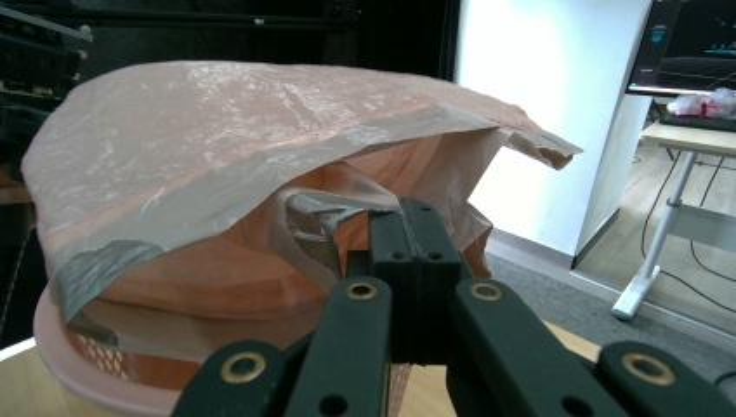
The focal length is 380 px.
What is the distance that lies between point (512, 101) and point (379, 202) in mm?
1766

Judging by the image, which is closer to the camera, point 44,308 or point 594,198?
point 44,308

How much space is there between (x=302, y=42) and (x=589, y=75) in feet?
3.721

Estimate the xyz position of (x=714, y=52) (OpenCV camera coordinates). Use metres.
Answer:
(1.202, -0.536, 1.302)

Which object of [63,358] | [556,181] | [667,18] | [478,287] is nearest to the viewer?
[478,287]

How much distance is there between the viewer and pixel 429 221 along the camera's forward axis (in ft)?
0.320

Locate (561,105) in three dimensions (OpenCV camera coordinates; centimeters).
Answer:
(81.9, -43.3, 158.1)

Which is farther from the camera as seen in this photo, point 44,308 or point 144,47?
point 144,47

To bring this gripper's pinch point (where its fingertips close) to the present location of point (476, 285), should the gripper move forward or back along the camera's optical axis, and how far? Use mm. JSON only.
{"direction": "back", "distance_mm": 39}

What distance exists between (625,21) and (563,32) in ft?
0.674

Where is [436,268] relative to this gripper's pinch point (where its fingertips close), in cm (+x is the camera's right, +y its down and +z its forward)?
(0.6, 0.6, -3.4)

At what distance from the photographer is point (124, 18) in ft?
3.202

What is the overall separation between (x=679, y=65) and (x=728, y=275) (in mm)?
1068

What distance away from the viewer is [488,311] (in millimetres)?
66

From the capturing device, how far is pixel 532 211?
1.819 meters

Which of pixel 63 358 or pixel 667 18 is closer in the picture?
pixel 63 358

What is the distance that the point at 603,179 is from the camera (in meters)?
1.703

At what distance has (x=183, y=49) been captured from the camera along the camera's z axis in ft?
3.772

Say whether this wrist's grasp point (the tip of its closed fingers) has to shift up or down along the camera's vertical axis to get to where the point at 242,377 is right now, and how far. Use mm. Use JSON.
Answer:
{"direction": "down", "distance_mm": 18}

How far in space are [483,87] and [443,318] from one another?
1830 millimetres

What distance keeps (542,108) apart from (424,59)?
1.833 feet

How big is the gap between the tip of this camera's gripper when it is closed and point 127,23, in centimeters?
119.2

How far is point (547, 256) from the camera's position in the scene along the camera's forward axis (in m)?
1.829

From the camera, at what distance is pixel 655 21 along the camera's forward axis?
4.430 feet

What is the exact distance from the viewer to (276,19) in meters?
1.256

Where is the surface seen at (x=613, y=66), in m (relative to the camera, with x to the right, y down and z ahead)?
(0.945, -0.540, 1.436)

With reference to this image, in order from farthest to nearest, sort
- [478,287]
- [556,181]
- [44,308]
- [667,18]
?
[556,181] > [667,18] > [44,308] > [478,287]
